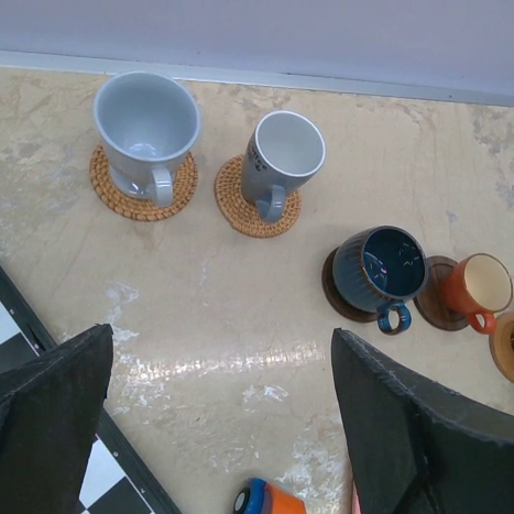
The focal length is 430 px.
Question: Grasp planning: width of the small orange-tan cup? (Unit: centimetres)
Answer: 6.5 cm.

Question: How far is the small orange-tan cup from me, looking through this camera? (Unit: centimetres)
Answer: 44.3 cm.

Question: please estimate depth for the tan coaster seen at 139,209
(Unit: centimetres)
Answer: 42.3 cm.

